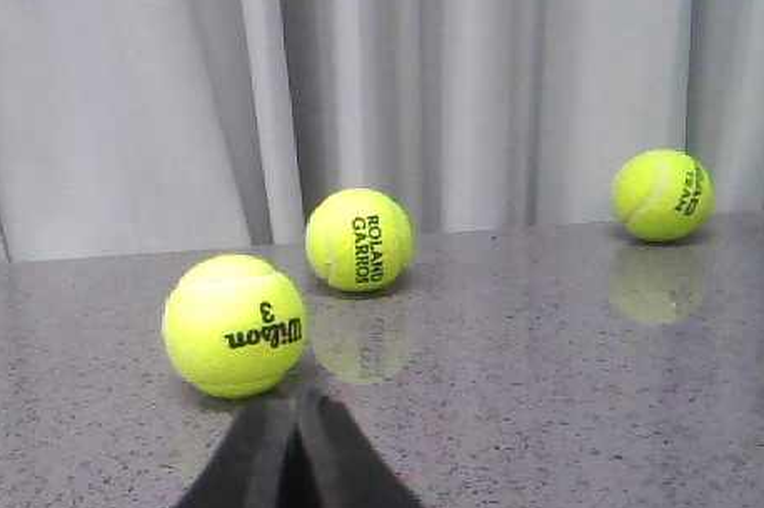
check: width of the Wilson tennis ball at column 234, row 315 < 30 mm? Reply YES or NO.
NO
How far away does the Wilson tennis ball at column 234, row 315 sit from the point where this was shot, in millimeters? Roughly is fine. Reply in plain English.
The depth of the Wilson tennis ball at column 234, row 315 is 361 mm.
